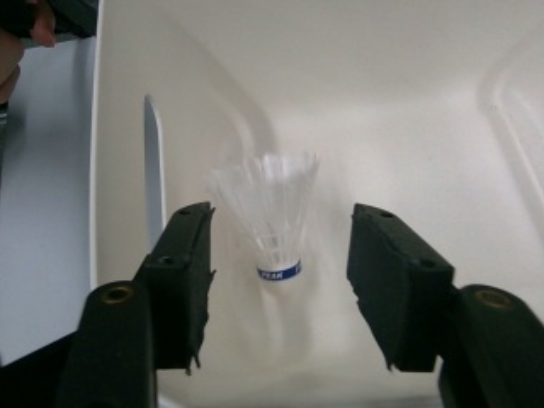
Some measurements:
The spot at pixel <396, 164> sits 26.4 cm from the camera.
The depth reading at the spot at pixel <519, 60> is 25.8 cm.
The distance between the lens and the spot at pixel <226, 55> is 21.9 cm.
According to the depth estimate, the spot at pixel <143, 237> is 13.1 cm from the camera.
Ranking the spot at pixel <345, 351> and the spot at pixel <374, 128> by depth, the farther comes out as the spot at pixel <374, 128>.
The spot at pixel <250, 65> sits 23.2 cm from the camera.
